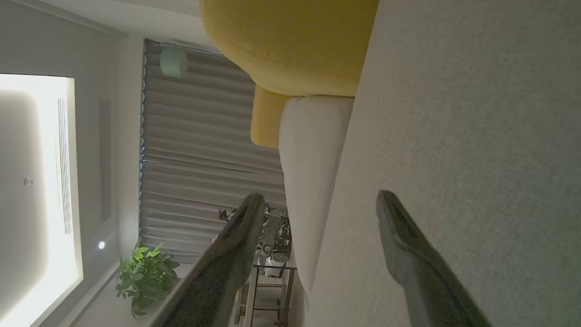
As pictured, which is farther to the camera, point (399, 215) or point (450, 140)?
point (450, 140)

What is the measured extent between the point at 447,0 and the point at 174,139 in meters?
3.994

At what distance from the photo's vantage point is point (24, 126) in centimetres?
251.7

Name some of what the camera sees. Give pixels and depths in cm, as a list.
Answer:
- potted plant (146,278): 326.0 cm

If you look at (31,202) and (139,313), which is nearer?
(31,202)

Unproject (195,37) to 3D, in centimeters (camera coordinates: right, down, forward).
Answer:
(-82.9, -110.8, 261.1)

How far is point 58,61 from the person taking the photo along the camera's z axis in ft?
8.636

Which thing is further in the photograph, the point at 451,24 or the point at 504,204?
the point at 451,24

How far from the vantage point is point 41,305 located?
277.2 cm

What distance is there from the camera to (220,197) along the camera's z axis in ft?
13.321

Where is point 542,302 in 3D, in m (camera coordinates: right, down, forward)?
(0.114, 0.063, 0.111)

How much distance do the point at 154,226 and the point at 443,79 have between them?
452.9cm

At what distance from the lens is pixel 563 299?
0.104m

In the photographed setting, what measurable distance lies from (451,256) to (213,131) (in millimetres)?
3875

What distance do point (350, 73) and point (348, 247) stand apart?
38.2 centimetres

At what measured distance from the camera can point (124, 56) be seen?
3558 millimetres

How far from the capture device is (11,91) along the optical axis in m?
2.308

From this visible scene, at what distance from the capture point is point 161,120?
12.452ft
